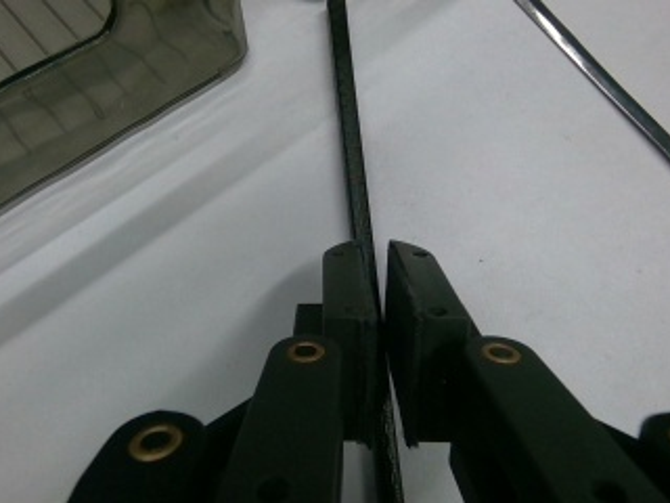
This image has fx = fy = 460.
Query: Depth reading at the thin black stick at pixel (352,158) (inches)?
Result: 5.2 inches
Query: Camera-to-point (560,239) range (inches)?
Result: 4.9 inches
Query: When you look at this photo, can you tell me which of the two, point (624,80) or point (65,239), is positioned farther away from the camera that took it?
Result: point (624,80)
Query: Give the depth of point (516,283) relative to the camera. Give it in inches.
Result: 4.7 inches
Query: Point (624,80) is how far from the thin black stick at pixel (352,158) (inches)?
Result: 3.8 inches
Query: If I drew a straight line from point (70,323) to point (65,239), how long would it be (inches)?
Result: 0.9 inches
